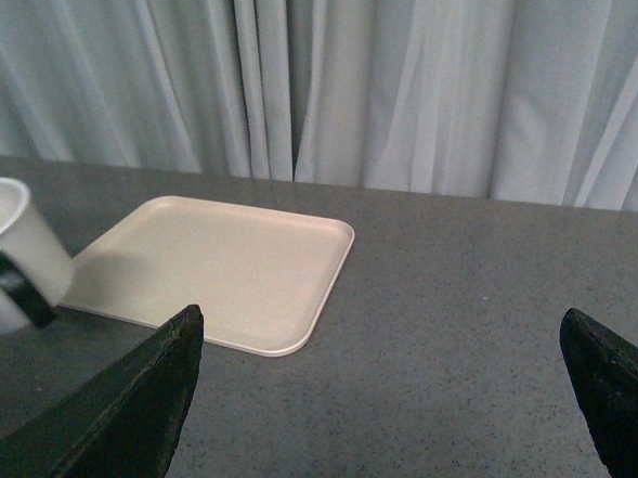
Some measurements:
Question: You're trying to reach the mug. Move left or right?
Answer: The answer is left.

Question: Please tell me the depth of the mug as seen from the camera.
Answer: 32.4 centimeters from the camera.

